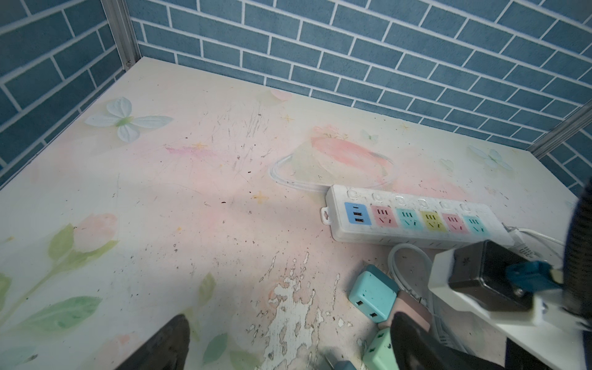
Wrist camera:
Based on the photo, the length of the long power strip is estimated at 12.6 inches.
In camera coordinates, the long power strip has a depth of 11.6 inches.
